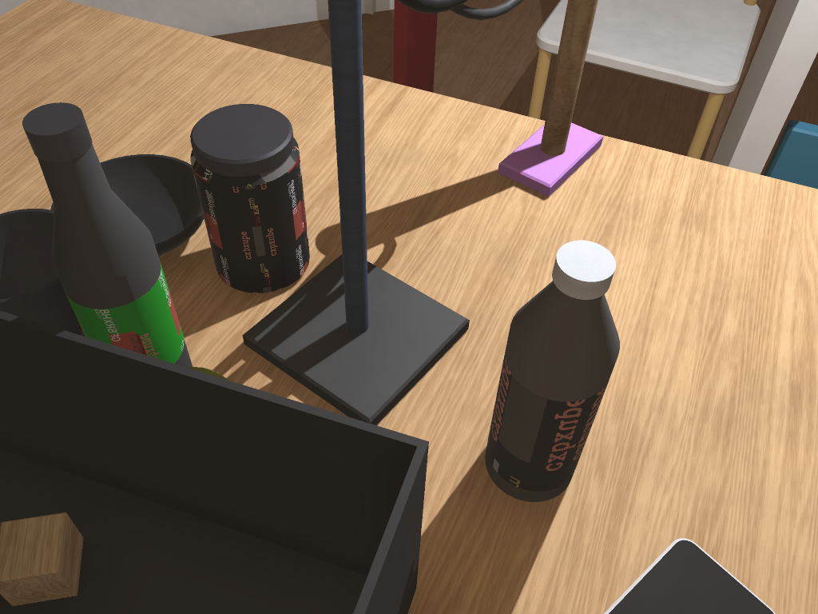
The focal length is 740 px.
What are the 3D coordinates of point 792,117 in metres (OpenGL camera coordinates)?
(1.175, 0.581, -2.276)

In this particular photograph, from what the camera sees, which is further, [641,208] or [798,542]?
[641,208]

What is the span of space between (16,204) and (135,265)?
32.4cm

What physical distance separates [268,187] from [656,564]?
0.365 m

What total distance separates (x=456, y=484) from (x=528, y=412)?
105mm

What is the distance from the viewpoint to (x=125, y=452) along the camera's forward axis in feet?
1.472

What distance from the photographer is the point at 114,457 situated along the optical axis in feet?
1.508

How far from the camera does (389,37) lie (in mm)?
2534

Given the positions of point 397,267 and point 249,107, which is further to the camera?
point 397,267

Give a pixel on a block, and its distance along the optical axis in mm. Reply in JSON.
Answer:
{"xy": [39, 559], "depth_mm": 426}

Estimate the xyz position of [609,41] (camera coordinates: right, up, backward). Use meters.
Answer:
(0.441, 0.584, -1.634)

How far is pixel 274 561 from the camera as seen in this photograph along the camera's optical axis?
46.7cm

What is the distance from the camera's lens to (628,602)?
1.478 feet

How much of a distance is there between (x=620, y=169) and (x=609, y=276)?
1.368ft

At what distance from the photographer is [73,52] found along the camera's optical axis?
87.3cm

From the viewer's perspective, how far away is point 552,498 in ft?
1.654

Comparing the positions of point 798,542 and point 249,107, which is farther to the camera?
point 249,107

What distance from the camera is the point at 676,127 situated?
2222 mm
